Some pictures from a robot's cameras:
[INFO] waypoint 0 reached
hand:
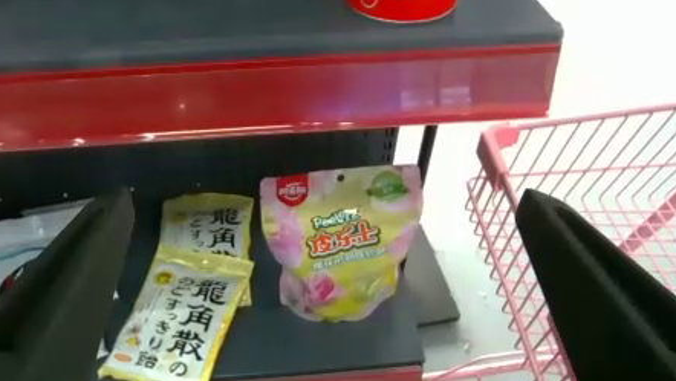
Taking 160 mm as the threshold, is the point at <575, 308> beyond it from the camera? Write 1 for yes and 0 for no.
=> 0
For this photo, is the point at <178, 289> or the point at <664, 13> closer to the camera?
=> The point at <178, 289>.
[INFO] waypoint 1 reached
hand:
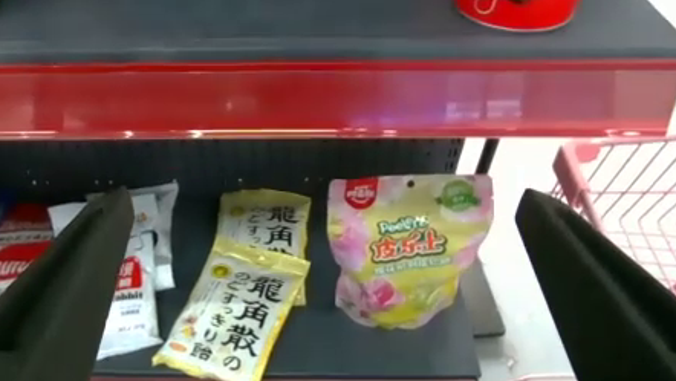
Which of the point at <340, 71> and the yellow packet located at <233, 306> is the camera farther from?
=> The yellow packet located at <233, 306>.
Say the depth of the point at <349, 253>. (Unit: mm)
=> 549 mm.
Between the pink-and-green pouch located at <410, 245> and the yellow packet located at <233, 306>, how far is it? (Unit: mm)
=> 226 mm.
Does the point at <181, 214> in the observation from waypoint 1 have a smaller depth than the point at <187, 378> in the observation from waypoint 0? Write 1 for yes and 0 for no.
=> 0
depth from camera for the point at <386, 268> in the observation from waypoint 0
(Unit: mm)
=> 588 mm.
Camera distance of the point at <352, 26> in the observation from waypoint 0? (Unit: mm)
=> 283 mm.
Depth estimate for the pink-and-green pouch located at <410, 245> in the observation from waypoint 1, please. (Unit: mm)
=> 545 mm.
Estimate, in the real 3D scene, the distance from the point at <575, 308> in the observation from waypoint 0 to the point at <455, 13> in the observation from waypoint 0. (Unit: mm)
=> 232 mm.
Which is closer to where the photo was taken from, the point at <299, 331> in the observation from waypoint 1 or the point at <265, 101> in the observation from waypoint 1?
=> The point at <265, 101> in the observation from waypoint 1.
